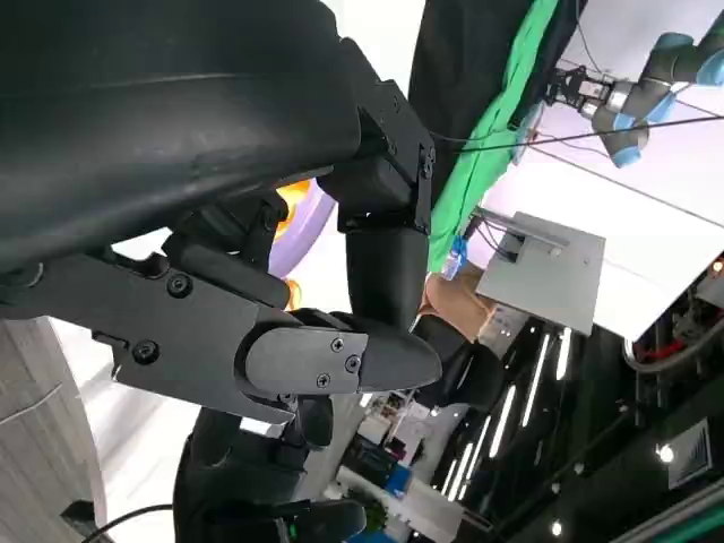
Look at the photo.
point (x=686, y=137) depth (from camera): 1.8 m
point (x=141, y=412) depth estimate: 0.4 m
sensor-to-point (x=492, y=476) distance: 5.8 m
